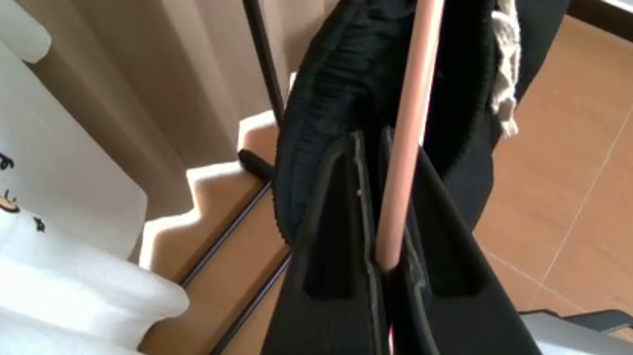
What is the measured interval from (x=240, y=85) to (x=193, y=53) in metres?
0.27

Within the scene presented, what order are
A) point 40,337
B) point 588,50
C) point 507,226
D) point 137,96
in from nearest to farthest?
point 40,337, point 137,96, point 507,226, point 588,50

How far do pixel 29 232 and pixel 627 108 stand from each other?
1.38m

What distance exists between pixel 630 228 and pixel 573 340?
51.6 cm

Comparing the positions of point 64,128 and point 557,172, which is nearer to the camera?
point 64,128

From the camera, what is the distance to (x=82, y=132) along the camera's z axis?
2.447 ft

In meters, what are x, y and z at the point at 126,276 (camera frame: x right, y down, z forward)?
(-0.253, 0.133, 0.673)

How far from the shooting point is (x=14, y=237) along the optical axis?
0.47 metres

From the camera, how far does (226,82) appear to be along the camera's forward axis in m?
1.16

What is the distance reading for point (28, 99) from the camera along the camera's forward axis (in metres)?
0.62

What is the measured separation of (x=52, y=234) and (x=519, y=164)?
42.21 inches

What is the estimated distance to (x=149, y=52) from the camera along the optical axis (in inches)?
34.82

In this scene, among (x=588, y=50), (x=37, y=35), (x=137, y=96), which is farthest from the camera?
(x=588, y=50)

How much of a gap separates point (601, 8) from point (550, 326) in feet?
3.36

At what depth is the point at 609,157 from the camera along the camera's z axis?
121.3cm

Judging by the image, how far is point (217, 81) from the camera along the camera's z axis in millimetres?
1093

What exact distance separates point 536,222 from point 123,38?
0.97 metres

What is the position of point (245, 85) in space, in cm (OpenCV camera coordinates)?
(-17.1, -22.4, 120.6)

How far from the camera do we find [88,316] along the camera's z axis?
62.7 centimetres

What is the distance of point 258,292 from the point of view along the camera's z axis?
1.12 m

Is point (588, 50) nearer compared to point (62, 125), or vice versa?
point (62, 125)

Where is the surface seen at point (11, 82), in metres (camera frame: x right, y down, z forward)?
(-0.357, -0.112, 0.588)

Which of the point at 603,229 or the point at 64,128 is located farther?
the point at 603,229
